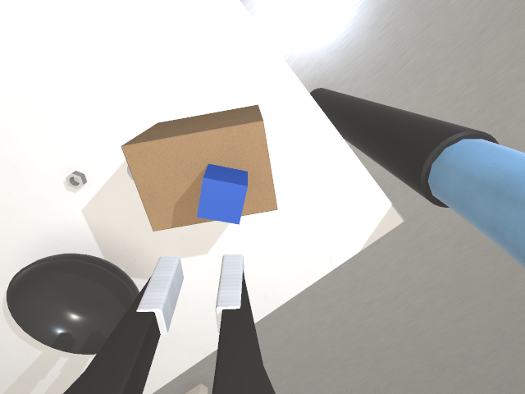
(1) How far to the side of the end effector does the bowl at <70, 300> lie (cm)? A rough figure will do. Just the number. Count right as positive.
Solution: -22
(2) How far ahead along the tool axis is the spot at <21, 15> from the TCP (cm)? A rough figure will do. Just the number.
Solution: 20
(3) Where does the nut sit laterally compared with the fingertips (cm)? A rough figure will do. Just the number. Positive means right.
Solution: -17
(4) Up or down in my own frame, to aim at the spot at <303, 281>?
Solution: down
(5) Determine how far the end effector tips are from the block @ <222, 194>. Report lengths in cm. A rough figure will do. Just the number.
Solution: 7
